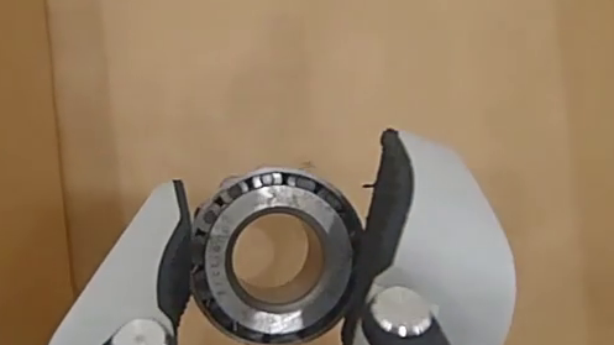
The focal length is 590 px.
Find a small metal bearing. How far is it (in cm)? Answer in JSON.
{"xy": [299, 309], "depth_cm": 11.8}
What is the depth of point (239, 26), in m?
0.183
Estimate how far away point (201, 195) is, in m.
0.182
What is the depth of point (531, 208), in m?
0.183
